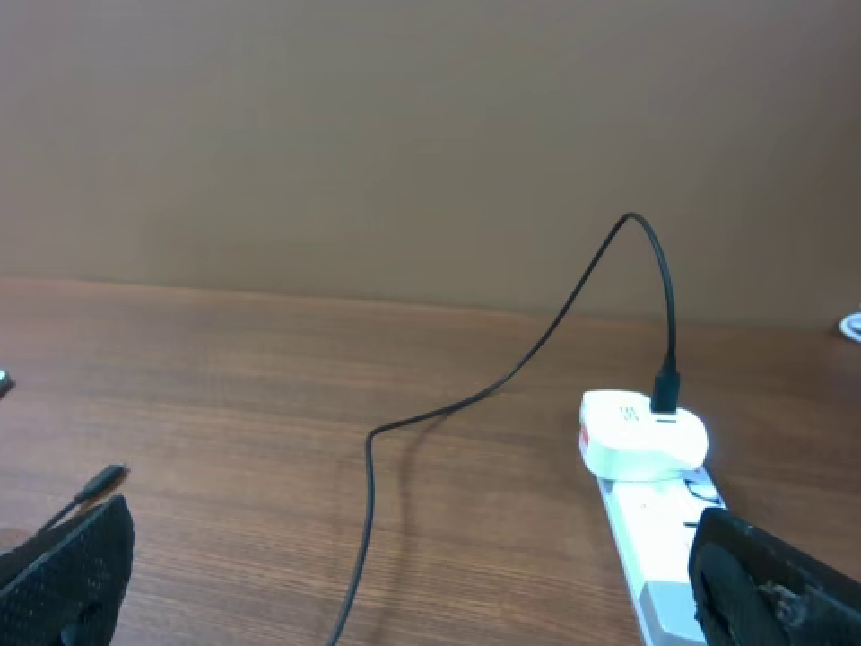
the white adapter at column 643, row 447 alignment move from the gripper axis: right by 13.0 centimetres / down by 13.1 centimetres
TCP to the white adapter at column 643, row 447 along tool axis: 19.9 centimetres
